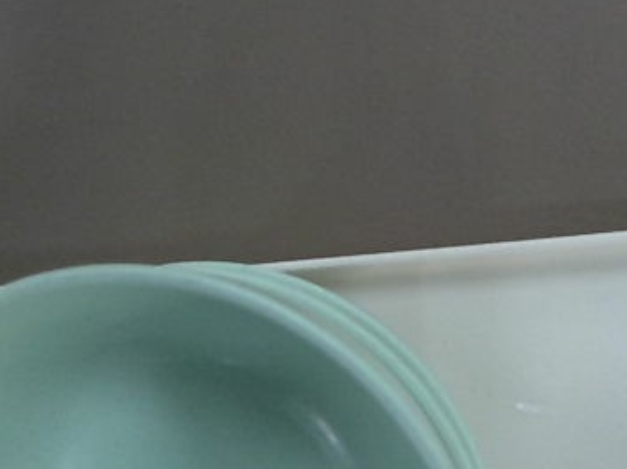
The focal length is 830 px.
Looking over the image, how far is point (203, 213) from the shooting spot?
26.0cm

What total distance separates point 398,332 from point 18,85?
144 mm

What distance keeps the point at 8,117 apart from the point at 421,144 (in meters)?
0.133

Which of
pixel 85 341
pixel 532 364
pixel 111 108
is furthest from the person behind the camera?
pixel 111 108

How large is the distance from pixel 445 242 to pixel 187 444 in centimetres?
8.9

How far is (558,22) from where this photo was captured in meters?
0.230

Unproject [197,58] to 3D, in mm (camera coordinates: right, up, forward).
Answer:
(-35, 55, 259)

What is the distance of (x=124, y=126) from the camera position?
26.5cm

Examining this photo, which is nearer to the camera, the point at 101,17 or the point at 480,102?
the point at 480,102

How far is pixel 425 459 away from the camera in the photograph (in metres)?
0.211

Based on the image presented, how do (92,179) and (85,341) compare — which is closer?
(85,341)

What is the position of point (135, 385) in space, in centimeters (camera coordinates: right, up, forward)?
(-4.5, -3.9, 22.3)

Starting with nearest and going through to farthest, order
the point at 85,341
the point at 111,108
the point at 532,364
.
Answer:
the point at 85,341, the point at 532,364, the point at 111,108

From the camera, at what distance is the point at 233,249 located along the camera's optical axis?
0.844 feet

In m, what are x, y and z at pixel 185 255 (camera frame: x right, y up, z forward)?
(-0.039, -0.006, 0.261)

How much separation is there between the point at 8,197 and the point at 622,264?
0.626 feet

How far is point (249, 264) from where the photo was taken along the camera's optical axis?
0.256m

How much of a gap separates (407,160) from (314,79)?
0.123 feet

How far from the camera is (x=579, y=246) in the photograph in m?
0.228

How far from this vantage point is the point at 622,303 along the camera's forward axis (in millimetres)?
226

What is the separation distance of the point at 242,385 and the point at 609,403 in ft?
0.333

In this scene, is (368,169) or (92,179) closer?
(368,169)

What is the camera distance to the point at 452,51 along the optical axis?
9.37 inches
